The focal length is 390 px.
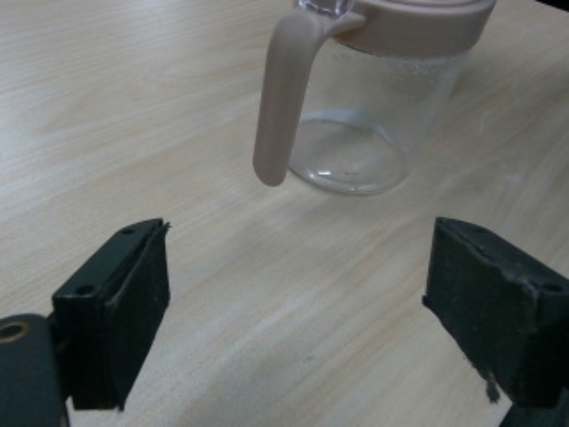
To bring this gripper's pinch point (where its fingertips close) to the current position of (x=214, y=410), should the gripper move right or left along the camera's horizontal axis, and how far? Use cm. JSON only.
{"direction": "left", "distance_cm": 2.8}

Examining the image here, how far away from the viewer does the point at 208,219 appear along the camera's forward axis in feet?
0.592

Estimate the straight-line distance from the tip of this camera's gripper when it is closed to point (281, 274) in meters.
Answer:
0.055

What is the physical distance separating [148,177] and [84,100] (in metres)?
0.082

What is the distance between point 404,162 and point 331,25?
0.089 meters

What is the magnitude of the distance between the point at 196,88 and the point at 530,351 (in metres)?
0.237

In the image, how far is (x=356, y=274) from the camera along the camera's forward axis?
17.0cm

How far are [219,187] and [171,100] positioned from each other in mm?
83

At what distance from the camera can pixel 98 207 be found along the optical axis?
0.177 meters

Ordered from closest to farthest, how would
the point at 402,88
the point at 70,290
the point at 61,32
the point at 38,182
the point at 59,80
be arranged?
the point at 70,290 < the point at 402,88 < the point at 38,182 < the point at 59,80 < the point at 61,32

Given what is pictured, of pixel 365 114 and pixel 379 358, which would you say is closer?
pixel 379 358

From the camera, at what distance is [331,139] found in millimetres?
182

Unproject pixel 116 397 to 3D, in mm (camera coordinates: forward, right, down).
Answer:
(68, -30, 33)

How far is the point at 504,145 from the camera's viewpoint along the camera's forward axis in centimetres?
25.0

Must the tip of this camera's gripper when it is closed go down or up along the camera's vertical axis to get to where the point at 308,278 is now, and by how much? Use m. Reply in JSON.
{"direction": "down", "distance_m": 0.020}

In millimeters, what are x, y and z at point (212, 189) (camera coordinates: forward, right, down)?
(194, -36, -12)

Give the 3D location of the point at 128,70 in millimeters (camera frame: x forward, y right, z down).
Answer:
(259, -106, -98)

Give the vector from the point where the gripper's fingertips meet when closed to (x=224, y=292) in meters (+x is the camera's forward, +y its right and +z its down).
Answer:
(0.042, -0.029, 0.025)

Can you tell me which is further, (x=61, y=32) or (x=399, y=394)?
(x=61, y=32)

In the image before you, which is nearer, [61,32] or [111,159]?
[111,159]

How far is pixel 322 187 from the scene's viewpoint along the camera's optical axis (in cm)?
20.2

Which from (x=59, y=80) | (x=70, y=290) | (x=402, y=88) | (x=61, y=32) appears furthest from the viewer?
(x=61, y=32)

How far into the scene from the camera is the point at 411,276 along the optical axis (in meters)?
0.173

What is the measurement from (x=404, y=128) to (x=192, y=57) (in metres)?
0.176

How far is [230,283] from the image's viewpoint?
0.159 meters

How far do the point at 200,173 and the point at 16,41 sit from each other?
0.192m

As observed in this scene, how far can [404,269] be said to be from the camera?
0.175 metres
